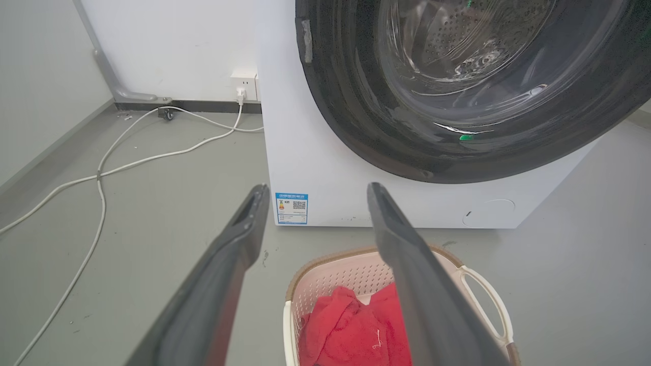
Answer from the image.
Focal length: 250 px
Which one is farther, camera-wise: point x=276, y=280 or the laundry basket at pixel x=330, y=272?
point x=276, y=280
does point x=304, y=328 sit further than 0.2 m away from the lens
yes
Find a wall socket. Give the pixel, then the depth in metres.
x=243, y=84, 1.001 m
